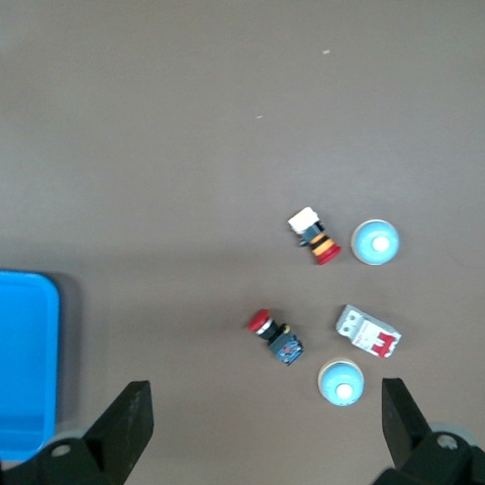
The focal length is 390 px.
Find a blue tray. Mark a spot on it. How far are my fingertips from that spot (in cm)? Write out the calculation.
Where the fingertips would meet: at (266, 386), depth: about 16.4 cm
Blue tray: at (12, 307), depth: about 54.8 cm
Forward = object depth - fingertip depth = 54.8 - 16.4 = 38.4 cm
Right of the fingertips: about -38.5 cm
Down from the fingertips: about 3.0 cm
Straight-line distance = sqrt(forward^2 + right^2 + down^2) = sqrt(38.4^2 + (-38.5)^2 + 3.0^2) = 54.5 cm
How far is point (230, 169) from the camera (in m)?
0.543
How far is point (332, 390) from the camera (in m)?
0.534
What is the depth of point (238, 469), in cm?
57.8
